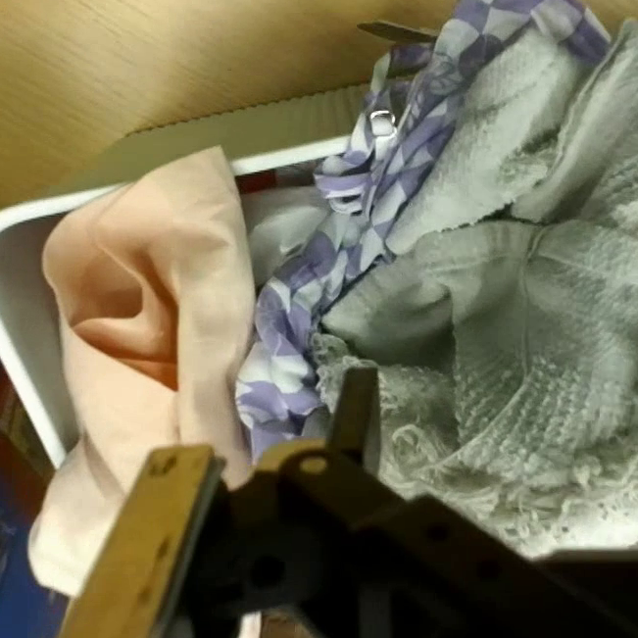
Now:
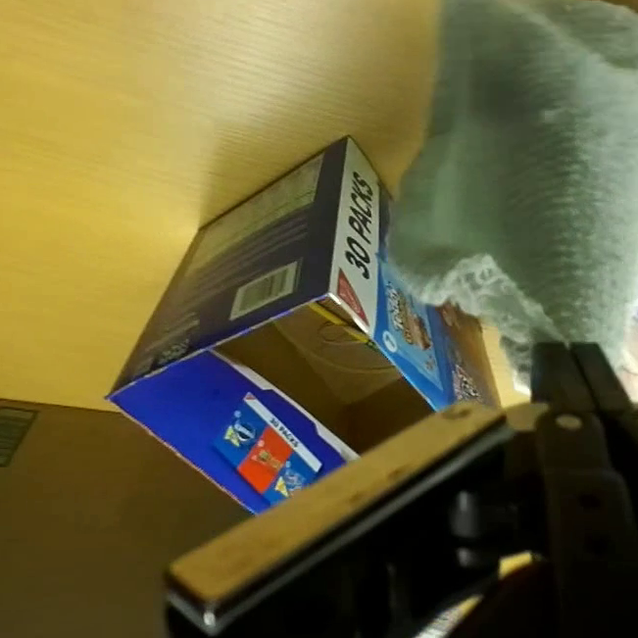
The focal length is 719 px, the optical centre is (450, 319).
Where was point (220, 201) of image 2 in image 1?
out of view
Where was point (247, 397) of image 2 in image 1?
out of view
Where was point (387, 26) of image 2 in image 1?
out of view
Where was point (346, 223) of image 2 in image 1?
out of view
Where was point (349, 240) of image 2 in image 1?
out of view
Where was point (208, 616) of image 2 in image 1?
on the gripper
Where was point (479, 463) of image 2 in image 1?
on the gripper
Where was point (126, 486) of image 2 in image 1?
out of view
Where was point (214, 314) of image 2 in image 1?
out of view
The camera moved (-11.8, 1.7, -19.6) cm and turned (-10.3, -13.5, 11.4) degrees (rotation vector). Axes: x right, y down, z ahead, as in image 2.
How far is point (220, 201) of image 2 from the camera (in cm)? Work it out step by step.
In image 1: out of view, so can't triangulate
Depth ~ 61.4 cm
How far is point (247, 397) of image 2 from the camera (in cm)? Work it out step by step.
In image 1: out of view, so can't triangulate
Depth ~ 50.4 cm
